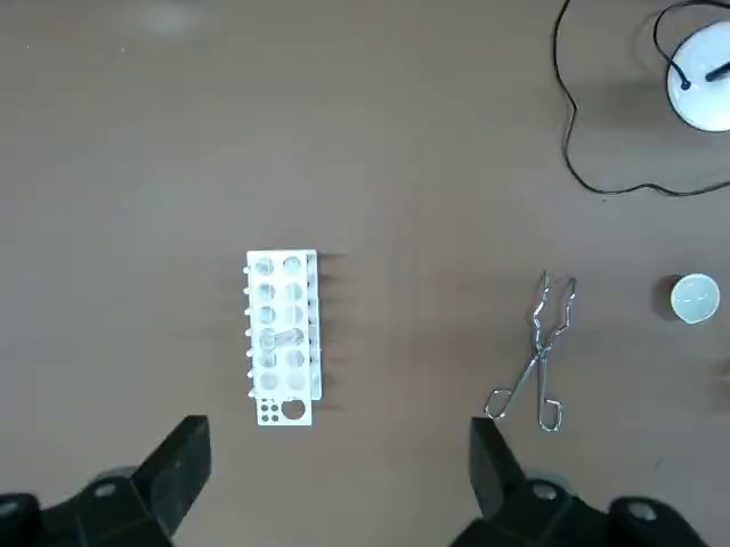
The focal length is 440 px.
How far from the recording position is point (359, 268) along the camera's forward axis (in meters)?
0.638

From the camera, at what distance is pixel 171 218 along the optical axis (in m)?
0.641

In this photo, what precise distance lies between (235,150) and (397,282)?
29.7 cm

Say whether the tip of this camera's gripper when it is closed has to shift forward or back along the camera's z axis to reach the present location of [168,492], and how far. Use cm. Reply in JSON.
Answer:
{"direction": "back", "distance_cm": 4.4}

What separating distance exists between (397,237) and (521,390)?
288 mm

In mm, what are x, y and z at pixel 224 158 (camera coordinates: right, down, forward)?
(-204, -173, 630)

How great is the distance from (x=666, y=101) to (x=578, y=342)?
1.158 ft

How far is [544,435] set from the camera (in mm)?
652

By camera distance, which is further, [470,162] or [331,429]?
[331,429]

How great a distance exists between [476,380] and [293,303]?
0.294m

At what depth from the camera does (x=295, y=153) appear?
62.6cm

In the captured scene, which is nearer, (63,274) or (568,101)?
(568,101)

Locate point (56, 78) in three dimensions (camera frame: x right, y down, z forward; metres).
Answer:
(-0.444, -0.289, 0.628)

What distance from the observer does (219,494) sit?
67.9cm

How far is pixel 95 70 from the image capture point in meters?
0.625

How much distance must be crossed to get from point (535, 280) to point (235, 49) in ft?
1.754

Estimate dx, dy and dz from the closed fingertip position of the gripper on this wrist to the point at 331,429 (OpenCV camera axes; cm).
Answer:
(-4.5, 17.3, 50.6)

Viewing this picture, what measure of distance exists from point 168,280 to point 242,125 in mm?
250

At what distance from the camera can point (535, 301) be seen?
634 millimetres

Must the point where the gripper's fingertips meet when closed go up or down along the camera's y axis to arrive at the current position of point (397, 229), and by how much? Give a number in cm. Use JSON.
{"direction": "up", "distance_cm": 12.2}

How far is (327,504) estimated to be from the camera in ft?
2.212

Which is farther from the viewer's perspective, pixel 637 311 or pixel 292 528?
pixel 292 528

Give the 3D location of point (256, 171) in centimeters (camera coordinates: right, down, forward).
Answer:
(-15.8, -15.4, 63.0)

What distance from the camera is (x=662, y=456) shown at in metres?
0.649

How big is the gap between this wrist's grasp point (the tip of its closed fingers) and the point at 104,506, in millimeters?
80
